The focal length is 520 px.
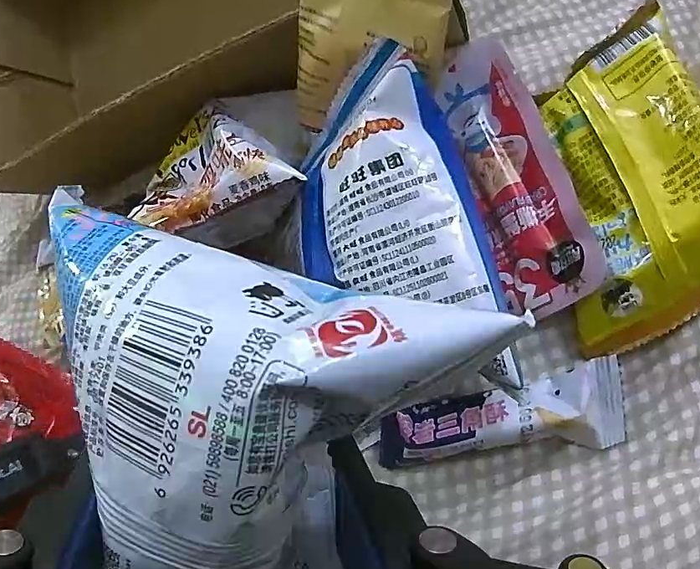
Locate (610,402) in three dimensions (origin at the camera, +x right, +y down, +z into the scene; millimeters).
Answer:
(87, 35, 150)

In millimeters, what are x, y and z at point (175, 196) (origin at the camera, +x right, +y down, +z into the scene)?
(-77, -40, 219)

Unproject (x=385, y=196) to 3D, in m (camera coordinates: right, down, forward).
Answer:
(0.011, -0.026, 0.151)

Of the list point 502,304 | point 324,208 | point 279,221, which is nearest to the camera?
point 502,304

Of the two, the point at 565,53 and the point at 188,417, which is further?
the point at 565,53

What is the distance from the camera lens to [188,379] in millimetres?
72

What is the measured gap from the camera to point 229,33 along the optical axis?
0.292 metres

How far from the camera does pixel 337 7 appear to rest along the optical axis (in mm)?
159

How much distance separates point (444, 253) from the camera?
0.471ft

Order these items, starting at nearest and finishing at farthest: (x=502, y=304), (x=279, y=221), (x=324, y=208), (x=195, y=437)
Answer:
(x=195, y=437) → (x=502, y=304) → (x=324, y=208) → (x=279, y=221)

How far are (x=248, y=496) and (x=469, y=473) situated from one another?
121 mm

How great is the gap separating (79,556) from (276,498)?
0.035 meters

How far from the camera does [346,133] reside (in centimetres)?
16.2

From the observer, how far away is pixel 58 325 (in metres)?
0.268

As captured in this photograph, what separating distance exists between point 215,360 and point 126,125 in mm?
202

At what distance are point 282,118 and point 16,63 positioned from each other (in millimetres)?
232

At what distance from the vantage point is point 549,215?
0.564 feet

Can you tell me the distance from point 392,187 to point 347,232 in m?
0.019

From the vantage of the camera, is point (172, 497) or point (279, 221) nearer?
point (172, 497)

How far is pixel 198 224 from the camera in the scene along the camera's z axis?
0.193 meters

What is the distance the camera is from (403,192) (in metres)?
0.149

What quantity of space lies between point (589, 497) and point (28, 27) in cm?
44.5

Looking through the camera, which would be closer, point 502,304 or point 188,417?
point 188,417
